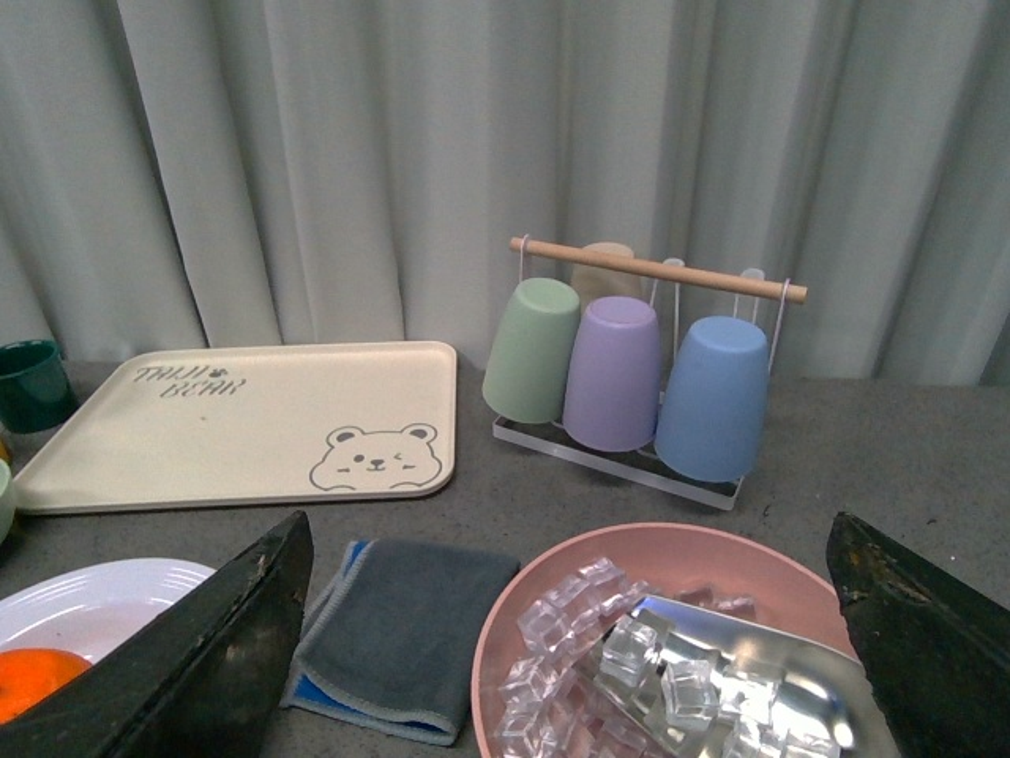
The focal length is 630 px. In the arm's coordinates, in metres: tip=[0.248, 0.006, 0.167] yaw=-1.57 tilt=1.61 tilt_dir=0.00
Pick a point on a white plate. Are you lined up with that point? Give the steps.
White plate: pixel (82, 611)
Spot straight below the gripper: below the picture
Offset right in the picture ≈ -0.292 m
Offset up in the picture ≈ 0.213 m
Picture right, in the arm's axes = (cos(yaw), sin(yaw)) = (cos(-1.57), sin(-1.57)) = (0.001, -1.000)
Picture up, in the arm's axes = (-sin(yaw), cos(yaw)) = (1.000, 0.001)
Move = offset right · picture right + offset up · picture up = -0.292 · (0.001, -1.000) + 0.213 · (1.000, 0.001) = (0.213, 0.292) m
Goal = tip + move = (0.248, 0.006) + (0.213, 0.292) = (0.461, 0.298) m
Length of the move = √(0.213² + 0.292²) = 0.361 m
Lined up (within 0.02 m)? 0.361 ≥ 0.02, so no
